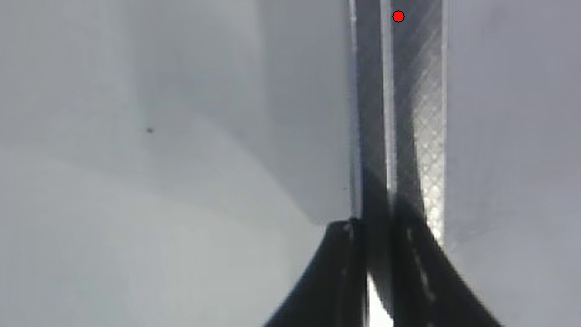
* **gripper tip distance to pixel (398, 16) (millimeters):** 54
